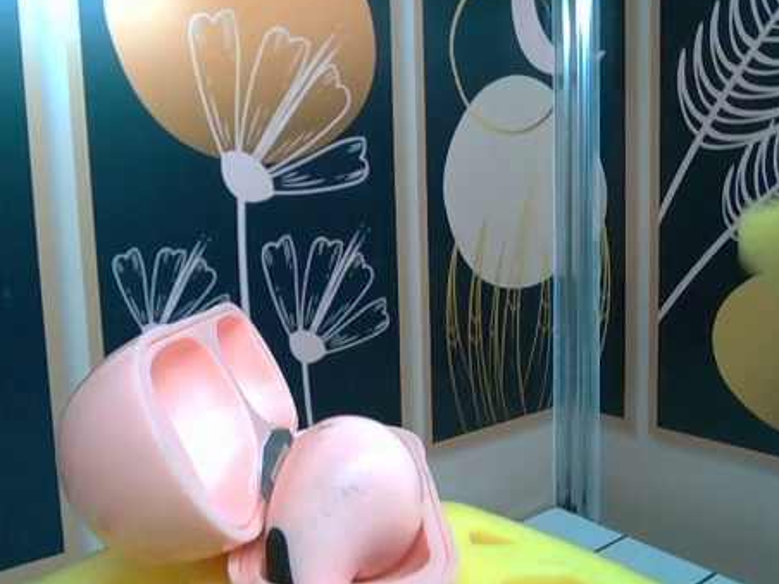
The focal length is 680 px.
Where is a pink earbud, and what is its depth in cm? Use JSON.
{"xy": [347, 505], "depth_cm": 6.7}
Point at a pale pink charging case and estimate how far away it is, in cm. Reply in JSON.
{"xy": [166, 428], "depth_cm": 6.4}
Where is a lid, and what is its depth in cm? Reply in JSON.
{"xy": [166, 472], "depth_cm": 6.1}
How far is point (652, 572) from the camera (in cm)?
68.4
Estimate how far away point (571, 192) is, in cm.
84.4
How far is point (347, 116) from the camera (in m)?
0.668
